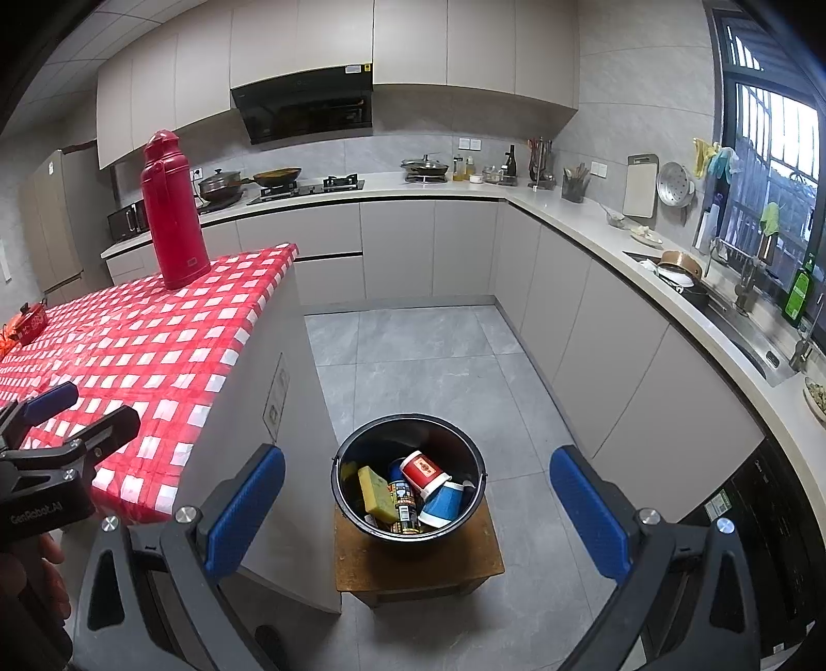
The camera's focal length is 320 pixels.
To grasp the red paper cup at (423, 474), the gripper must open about 5.6 centimetres.
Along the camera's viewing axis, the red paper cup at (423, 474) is 53.5 centimetres out.
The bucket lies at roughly 57.3 centimetres from the camera.
